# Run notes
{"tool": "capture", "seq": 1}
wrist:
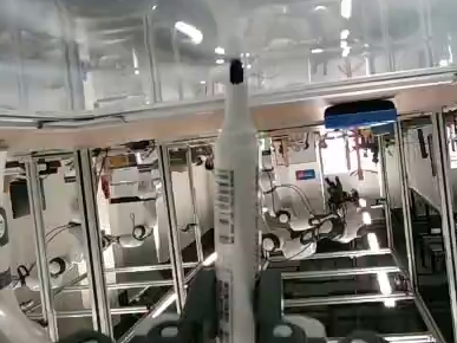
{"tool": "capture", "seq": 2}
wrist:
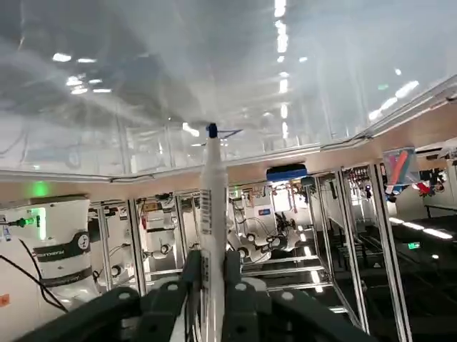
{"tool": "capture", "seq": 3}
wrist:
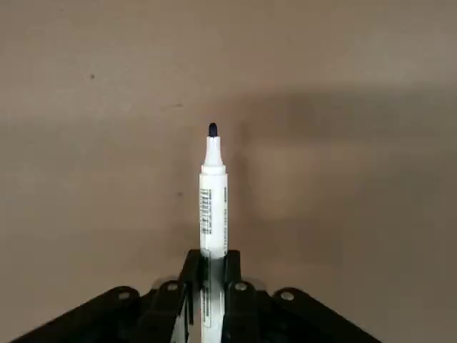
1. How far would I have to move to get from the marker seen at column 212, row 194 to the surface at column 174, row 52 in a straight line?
9.2 cm.
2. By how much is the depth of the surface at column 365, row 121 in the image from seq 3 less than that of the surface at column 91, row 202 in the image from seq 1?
130.9 cm.
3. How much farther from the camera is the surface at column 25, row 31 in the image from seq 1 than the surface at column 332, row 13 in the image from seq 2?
6.0 cm.
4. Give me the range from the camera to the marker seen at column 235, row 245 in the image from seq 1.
13.8 cm.
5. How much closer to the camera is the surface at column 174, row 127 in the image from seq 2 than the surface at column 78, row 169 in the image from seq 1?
129.4 cm.
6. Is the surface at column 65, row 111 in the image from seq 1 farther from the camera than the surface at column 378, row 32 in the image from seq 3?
Yep.
